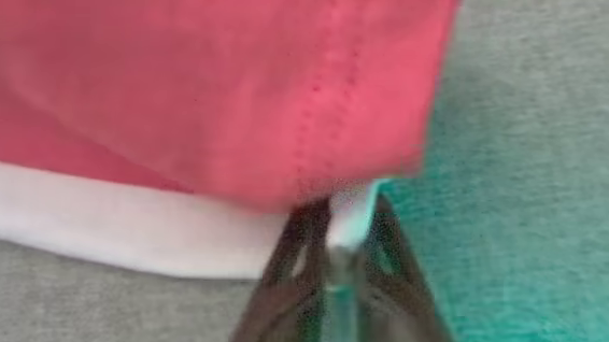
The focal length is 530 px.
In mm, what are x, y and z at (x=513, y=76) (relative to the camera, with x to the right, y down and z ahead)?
(42, -19, 103)

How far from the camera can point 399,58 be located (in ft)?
0.237

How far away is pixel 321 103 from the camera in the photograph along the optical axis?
0.077 meters

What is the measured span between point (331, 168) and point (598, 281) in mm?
50

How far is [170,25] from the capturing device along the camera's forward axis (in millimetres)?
82

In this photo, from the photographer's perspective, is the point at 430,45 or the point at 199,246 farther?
the point at 199,246

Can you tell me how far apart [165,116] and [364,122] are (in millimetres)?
34

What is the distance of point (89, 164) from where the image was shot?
0.356 ft

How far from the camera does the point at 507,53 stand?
10.5 centimetres

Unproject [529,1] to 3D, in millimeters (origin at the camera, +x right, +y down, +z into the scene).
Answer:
(48, -36, 110)

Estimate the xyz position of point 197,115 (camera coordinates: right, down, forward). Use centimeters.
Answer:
(-1.7, -0.9, 8.6)

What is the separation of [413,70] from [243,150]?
0.098ft

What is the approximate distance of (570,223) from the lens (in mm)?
90

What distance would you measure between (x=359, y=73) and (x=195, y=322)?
0.177 ft

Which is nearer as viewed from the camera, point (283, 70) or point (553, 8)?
point (283, 70)

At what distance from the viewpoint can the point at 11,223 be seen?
111mm

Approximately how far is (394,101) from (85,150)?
65mm

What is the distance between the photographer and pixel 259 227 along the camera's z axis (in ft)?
0.328

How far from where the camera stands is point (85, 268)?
10.4 cm
